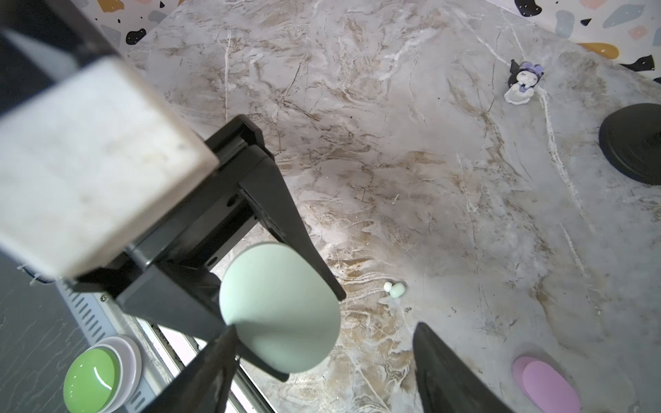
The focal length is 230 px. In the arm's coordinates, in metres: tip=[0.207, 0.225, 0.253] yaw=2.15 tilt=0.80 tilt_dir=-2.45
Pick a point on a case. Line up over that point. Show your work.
Case: at (279, 310)
Spot straight below the gripper: (325, 331)
Offset right in the image ≈ -0.019 m
Offset up in the image ≈ 0.009 m
Image right, in the arm's axes = (cos(yaw), sin(yaw)) = (cos(2.15), sin(2.15)) = (-0.547, 0.837)
Image up, in the arm's axes = (-sin(yaw), cos(yaw)) = (-0.837, -0.547)
Move = offset right × image right + offset up × image up = -0.019 × (-0.547, 0.837) + 0.009 × (-0.837, -0.547) = (0.003, -0.021) m
Target = tip + move = (0.207, 0.225) + (0.003, -0.021) = (0.210, 0.204) m
Length of the move = √(0.003² + (-0.021)²) = 0.021 m
Already lined up (within 0.02 m)? 0.021 ≥ 0.02, so no
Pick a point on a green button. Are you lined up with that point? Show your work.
Green button: at (93, 379)
Spot straight below the gripper: (325, 331)
Offset right in the image ≈ -0.322 m
Offset up in the image ≈ -0.085 m
Image right, in the arm's axes = (cos(yaw), sin(yaw)) = (cos(2.15), sin(2.15)) = (-0.547, 0.837)
Image up, in the arm's axes = (-sin(yaw), cos(yaw)) = (-0.837, -0.547)
Move = offset right × image right + offset up × image up = -0.322 × (-0.547, 0.837) + (-0.085) × (-0.837, -0.547) = (0.247, -0.223) m
Target = tip + move = (0.207, 0.225) + (0.247, -0.223) = (0.454, 0.002) m
Length of the move = √(0.247² + (-0.223)²) = 0.333 m
Lined up (within 0.02 m)? 0.333 ≥ 0.02, so no
